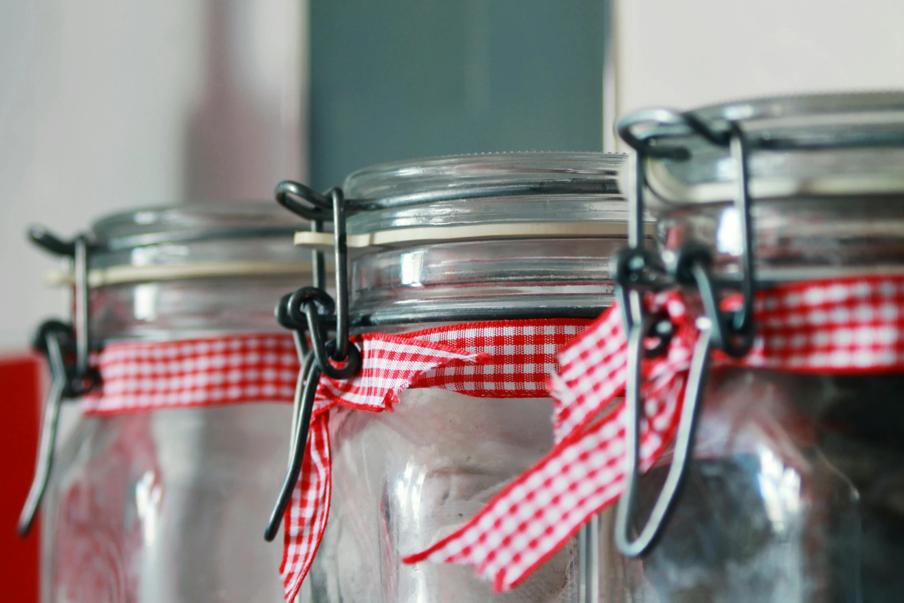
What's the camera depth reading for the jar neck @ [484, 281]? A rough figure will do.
363 mm
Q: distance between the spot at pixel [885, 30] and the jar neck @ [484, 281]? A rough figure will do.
195 mm
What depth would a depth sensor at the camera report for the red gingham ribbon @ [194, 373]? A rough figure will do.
433 mm
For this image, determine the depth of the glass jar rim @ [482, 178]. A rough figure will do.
361 mm
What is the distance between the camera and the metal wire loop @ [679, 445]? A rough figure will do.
290 mm
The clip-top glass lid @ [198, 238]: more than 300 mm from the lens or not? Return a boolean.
true
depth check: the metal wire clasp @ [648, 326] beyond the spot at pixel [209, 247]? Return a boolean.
false
